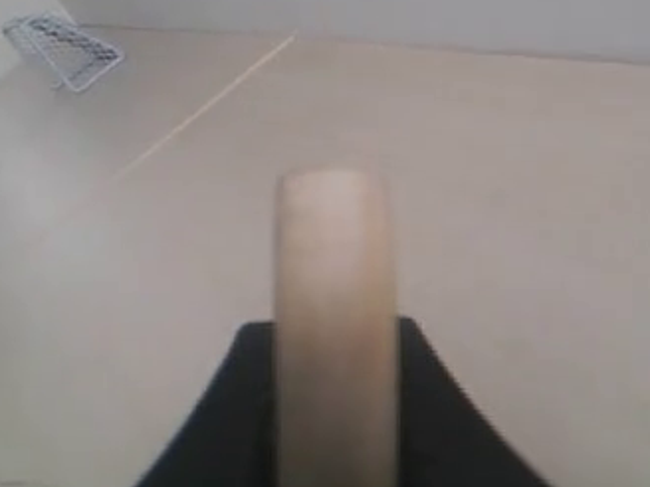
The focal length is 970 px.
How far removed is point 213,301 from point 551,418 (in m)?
0.255

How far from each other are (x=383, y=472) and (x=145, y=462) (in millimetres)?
380

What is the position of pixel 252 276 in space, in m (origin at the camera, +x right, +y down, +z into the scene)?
(-0.039, 0.017, 0.536)

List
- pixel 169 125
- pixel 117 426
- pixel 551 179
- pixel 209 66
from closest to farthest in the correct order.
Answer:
pixel 551 179 → pixel 117 426 → pixel 169 125 → pixel 209 66

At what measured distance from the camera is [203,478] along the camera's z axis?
9.0 centimetres

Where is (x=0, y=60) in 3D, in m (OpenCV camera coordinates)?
(-0.720, -0.406, 2.134)

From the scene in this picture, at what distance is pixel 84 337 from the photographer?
0.609m

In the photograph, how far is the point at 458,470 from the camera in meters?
0.090

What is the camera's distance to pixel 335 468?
89mm

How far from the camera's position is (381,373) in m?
0.090

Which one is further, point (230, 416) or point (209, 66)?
point (209, 66)

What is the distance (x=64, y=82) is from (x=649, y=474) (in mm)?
1218

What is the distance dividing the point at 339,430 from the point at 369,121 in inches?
20.91

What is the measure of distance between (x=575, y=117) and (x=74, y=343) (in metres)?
0.334

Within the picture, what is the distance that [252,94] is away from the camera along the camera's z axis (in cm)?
81.2

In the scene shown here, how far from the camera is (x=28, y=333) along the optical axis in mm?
675

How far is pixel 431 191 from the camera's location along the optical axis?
48.9cm

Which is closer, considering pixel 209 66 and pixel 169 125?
pixel 169 125

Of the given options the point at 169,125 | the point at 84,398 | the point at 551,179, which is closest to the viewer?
the point at 551,179

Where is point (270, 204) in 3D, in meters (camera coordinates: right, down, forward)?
(-0.033, -0.024, 0.600)

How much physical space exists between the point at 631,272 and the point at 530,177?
0.327 feet

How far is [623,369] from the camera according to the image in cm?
31.9

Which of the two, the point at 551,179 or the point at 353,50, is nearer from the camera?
the point at 551,179
